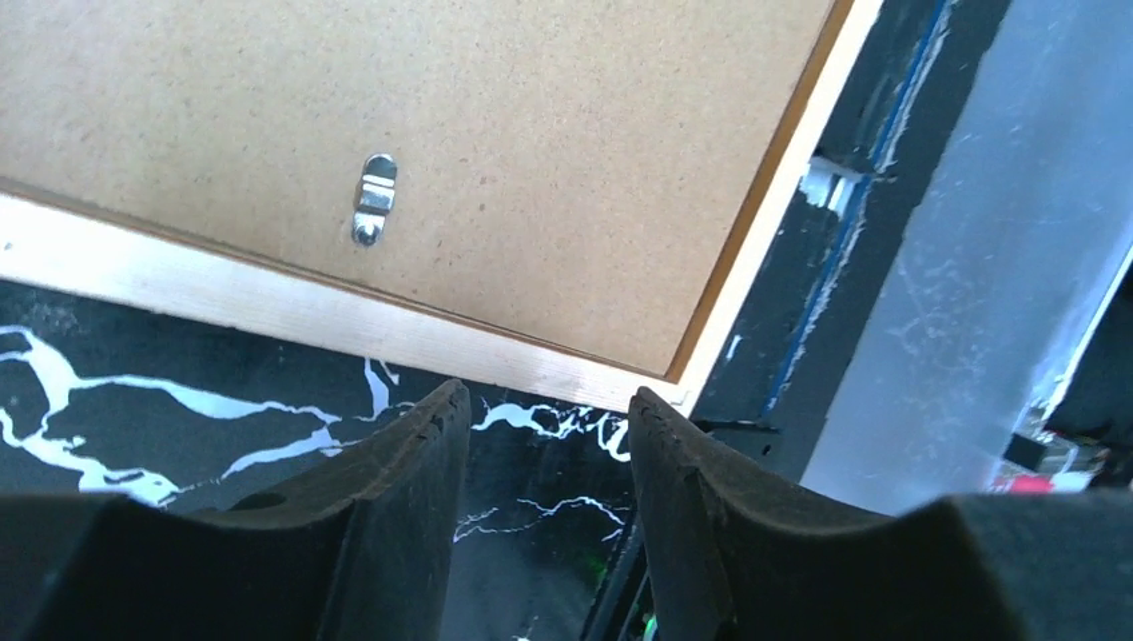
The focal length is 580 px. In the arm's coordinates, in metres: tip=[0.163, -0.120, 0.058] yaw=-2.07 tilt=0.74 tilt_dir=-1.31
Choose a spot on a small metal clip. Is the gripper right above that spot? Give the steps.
Small metal clip: pixel (380, 172)
Where the gripper would land: (503, 361)
Error right in the image ~ -0.027 m
Error up in the image ~ 0.055 m
Image right, in the arm's axes = (cos(yaw), sin(yaw)) = (cos(-2.07), sin(-2.07)) = (-0.479, -0.878)
Image up, in the arm's axes = (-sin(yaw), cos(yaw)) = (0.878, -0.479)
Move = error right * image right + error up * image up = -0.027 * (-0.479, -0.878) + 0.055 * (0.878, -0.479) = (0.061, -0.003) m
Target = tip + move = (0.163, -0.120) + (0.061, -0.003) = (0.224, -0.123) m
Length of the move = sqrt(0.061**2 + (-0.003)**2) = 0.061 m
Lined up (within 0.02 m)? 0.061 >= 0.02, so no
